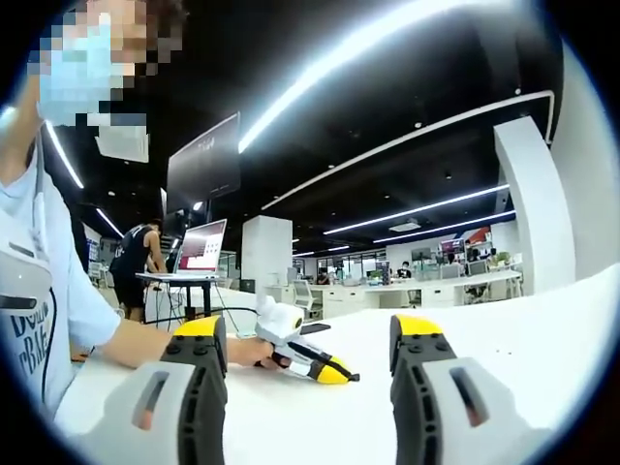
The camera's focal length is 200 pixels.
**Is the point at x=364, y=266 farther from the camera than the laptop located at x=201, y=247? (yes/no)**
Yes

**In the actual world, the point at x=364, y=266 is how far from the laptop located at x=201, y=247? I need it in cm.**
About 477.6 centimetres

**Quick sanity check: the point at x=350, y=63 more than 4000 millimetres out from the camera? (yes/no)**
No

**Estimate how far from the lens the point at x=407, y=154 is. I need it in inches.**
About 120.8 inches

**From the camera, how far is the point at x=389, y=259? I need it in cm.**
About 503.8 centimetres

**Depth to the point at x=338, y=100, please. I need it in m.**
About 2.166 metres

